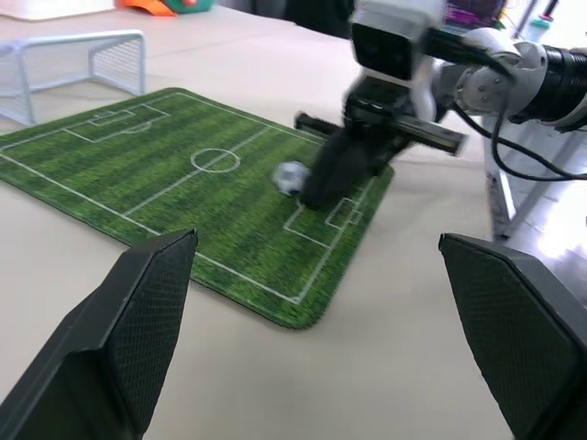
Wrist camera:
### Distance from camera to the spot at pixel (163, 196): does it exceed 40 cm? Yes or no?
no

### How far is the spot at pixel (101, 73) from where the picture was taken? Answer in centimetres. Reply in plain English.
Roughly 35.7 cm from the viewpoint.

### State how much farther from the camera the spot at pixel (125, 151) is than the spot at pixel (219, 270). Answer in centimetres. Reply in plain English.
7.4 cm, approximately.

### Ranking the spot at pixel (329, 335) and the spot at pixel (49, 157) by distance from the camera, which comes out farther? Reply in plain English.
The spot at pixel (49, 157) is more distant.

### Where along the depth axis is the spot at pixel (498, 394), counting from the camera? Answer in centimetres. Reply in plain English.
It's 7.5 cm away.

